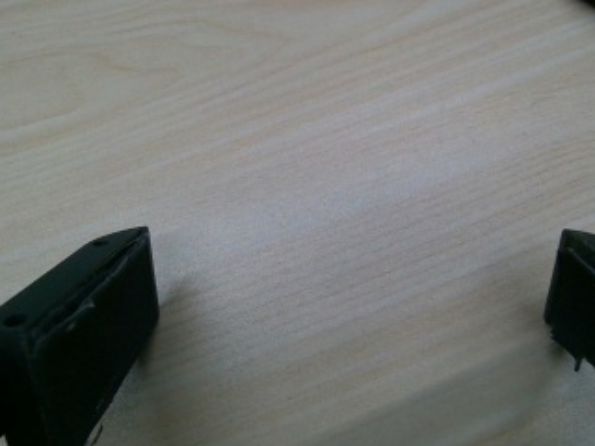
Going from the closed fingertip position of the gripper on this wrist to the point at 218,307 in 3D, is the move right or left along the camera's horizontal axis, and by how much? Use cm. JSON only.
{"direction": "left", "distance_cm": 3.4}

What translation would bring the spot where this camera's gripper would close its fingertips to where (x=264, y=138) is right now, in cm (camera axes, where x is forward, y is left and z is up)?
(0.8, 2.4, 3.3)

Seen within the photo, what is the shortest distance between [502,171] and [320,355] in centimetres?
7.2

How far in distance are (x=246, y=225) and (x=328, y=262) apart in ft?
0.079

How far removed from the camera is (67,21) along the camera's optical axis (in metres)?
0.148

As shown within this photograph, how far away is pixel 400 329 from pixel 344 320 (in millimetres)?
13

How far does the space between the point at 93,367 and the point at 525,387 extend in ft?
0.289

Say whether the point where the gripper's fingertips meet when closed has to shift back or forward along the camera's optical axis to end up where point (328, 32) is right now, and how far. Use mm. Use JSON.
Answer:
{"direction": "forward", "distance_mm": 27}

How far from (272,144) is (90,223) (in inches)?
2.16

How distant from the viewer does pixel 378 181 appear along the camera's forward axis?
113 mm

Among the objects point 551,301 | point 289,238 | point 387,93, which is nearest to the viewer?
point 551,301

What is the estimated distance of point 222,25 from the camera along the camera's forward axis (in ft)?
0.472

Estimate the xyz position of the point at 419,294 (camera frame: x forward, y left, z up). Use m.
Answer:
(0.098, -0.030, -0.018)

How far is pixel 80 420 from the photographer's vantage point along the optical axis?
0.214ft

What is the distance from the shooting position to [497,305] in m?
0.096

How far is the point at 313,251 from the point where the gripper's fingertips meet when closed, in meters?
0.013

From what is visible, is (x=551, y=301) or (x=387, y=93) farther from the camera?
(x=387, y=93)

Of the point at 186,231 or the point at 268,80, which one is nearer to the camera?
the point at 186,231

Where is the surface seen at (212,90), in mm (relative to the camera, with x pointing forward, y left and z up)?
(130, 27, 43)

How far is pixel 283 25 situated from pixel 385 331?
0.110m

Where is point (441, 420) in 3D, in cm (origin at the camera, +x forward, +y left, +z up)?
(8.6, -3.1, -4.3)

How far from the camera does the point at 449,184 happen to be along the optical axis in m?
0.111

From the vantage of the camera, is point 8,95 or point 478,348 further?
point 8,95

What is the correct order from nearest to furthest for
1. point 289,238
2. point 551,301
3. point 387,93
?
1. point 551,301
2. point 289,238
3. point 387,93

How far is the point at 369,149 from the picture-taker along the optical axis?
0.386ft

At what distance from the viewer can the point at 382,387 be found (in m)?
0.089

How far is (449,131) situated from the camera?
11.9 centimetres
